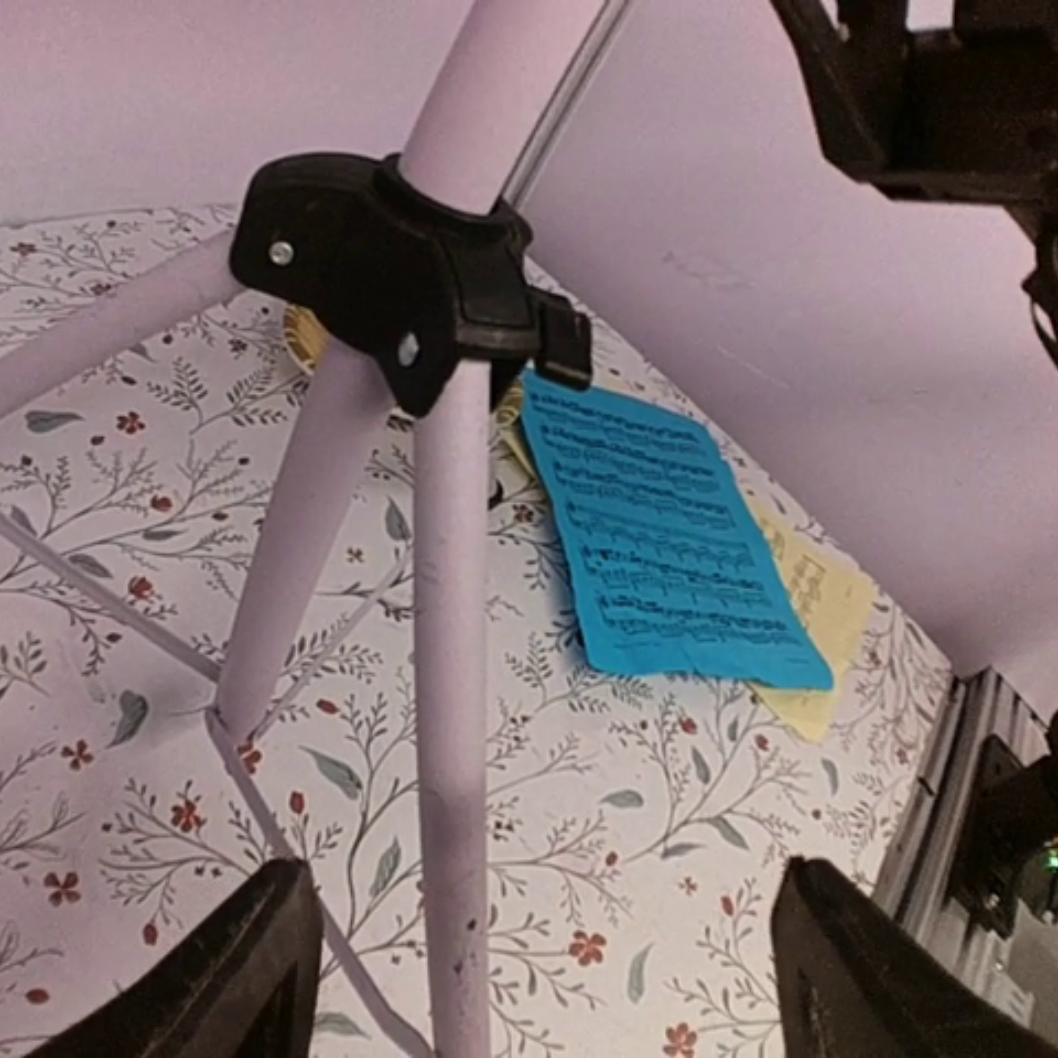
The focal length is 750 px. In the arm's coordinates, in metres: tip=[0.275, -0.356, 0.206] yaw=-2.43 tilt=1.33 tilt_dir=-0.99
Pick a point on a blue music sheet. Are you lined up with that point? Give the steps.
Blue music sheet: at (675, 583)
Where the gripper would land if lowered vertically: (284, 1042)
Error right in the picture ≈ 0.192 m
Error up in the picture ≈ 0.305 m
Picture right, in the arm's axes = (cos(yaw), sin(yaw)) = (cos(-2.43), sin(-2.43)) = (-0.757, -0.653)
Picture up, in the arm's axes = (-sin(yaw), cos(yaw)) = (0.653, -0.757)
Move = error right · picture right + error up · picture up = 0.192 · (-0.757, -0.653) + 0.305 · (0.653, -0.757) = (0.054, -0.356) m
New position = tip + move = (0.275, -0.356) + (0.054, -0.356) = (0.329, -0.712) m
Distance to move = √(0.054² + (-0.356)²) = 0.360 m
Lined up (within 0.02 m)? 0.360 ≥ 0.02, so no
